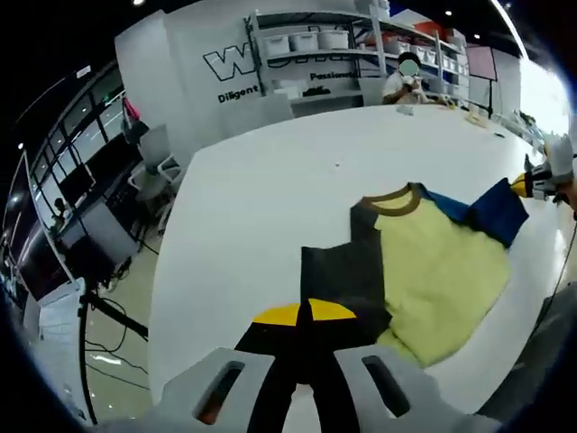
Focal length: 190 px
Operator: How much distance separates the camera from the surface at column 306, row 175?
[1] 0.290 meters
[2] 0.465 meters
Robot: 2
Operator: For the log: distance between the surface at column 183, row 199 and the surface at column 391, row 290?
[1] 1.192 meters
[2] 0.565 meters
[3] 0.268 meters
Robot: 2
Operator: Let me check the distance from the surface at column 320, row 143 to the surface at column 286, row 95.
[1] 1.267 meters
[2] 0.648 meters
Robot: 2
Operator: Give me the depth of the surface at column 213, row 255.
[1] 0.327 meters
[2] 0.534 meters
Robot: 1
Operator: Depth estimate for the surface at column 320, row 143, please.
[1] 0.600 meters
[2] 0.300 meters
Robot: 1
